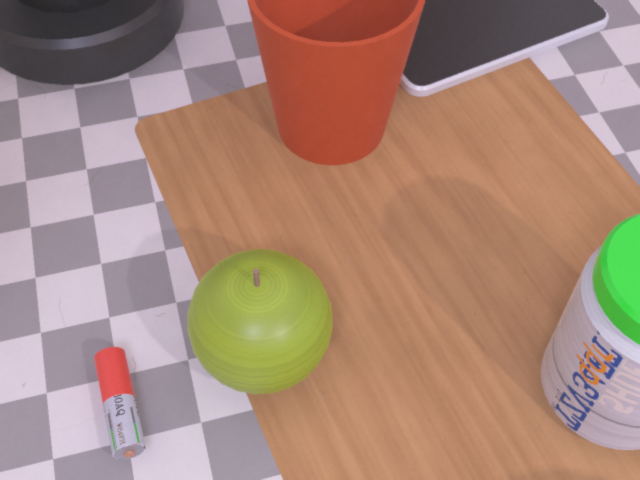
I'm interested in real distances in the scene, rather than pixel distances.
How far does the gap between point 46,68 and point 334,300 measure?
0.733 ft

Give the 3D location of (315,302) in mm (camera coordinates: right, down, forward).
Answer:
(-2, 27, 364)

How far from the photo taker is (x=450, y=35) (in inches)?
20.82

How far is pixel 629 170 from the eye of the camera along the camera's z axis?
47.6 cm

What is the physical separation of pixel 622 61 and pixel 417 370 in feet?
0.846

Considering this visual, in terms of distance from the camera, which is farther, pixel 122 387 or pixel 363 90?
pixel 363 90

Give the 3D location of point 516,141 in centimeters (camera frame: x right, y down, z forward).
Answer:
(11.3, -5.7, 48.8)

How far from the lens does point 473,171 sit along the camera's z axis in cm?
47.4

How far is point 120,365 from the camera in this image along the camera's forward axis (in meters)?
0.387

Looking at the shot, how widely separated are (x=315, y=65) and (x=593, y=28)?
0.228 m

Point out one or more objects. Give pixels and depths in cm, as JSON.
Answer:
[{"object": "cup", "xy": [333, 78], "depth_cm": 40.9}, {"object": "battery", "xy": [119, 403], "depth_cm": 37.4}]

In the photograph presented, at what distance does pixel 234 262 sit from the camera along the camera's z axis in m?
0.369

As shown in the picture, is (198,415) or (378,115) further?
(378,115)

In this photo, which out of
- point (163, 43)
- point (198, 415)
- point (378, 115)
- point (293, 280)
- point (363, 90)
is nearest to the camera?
point (293, 280)

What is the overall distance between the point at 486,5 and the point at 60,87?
27.2 centimetres

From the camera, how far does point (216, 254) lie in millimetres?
439

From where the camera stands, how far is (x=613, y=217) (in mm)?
456

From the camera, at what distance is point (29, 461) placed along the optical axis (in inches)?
14.68
